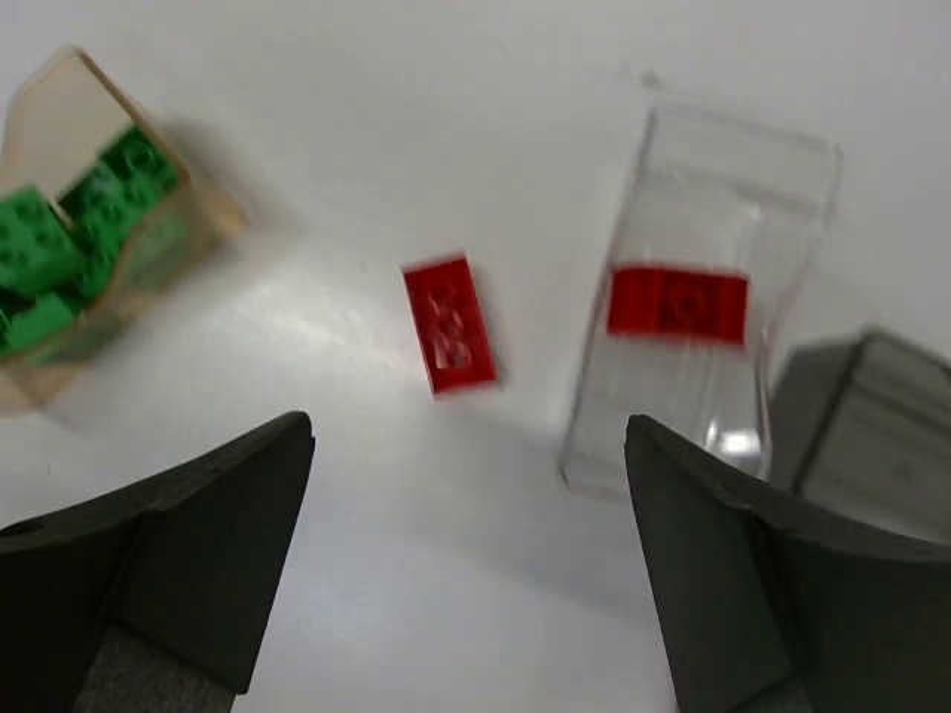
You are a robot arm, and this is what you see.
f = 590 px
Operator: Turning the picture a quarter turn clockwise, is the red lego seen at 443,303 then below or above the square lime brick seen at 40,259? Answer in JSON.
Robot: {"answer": "below"}
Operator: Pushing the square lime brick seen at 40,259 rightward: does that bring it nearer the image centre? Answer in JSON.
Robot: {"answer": "yes"}
